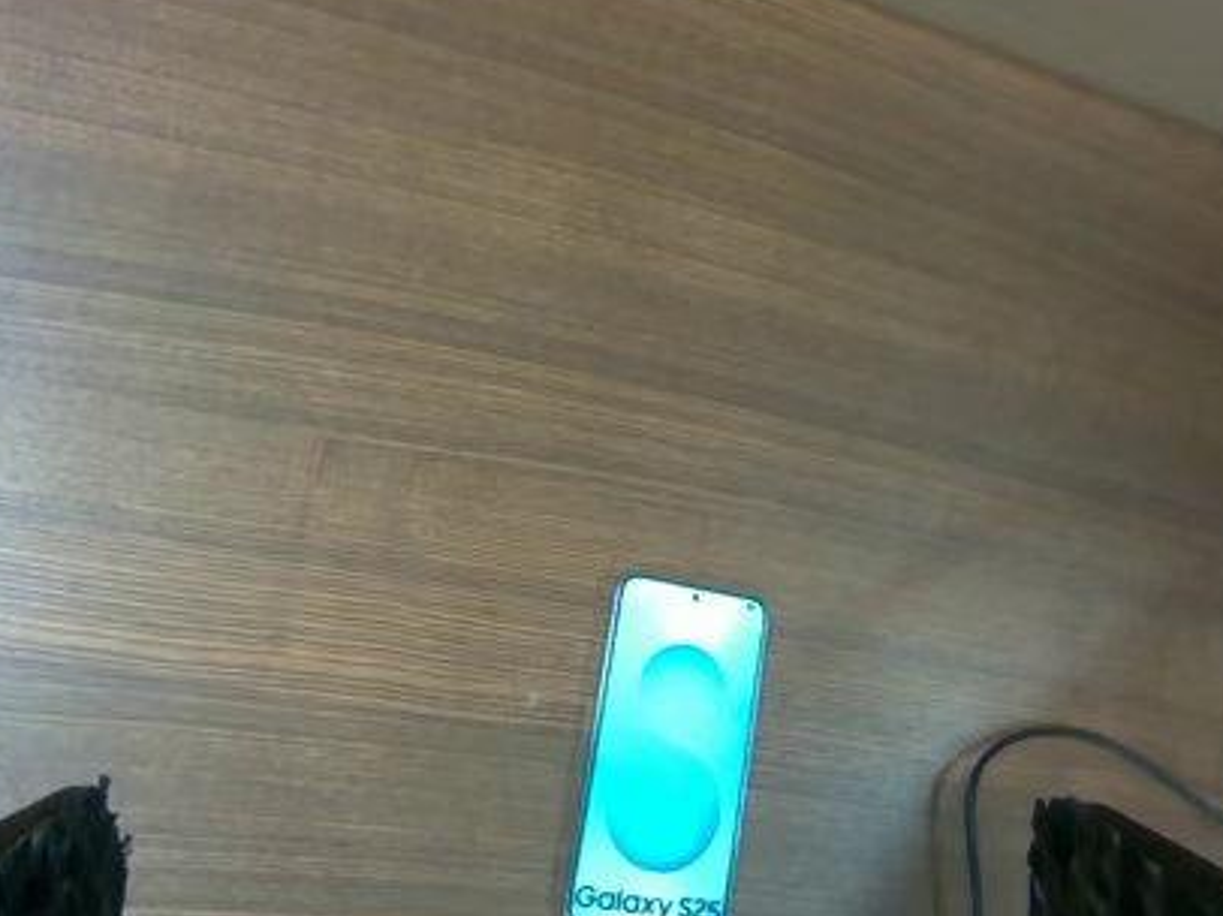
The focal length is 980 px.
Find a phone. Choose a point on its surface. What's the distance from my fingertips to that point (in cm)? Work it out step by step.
Where the fingertips would meet: at (586, 848), depth ≈ 9.5 cm
Phone: at (670, 754), depth ≈ 41.5 cm
Ahead = object depth − fingertip depth = 41.5 − 9.5 = 32.0 cm
Right of the fingertips ≈ 3.2 cm
Down from the fingertips ≈ 7.3 cm
Distance = √(ahead² + right² + down²) = √(32.0² + 3.2² + 7.3²) = 33.0 cm
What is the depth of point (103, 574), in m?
0.368
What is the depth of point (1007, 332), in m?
0.509
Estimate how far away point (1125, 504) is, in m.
0.516
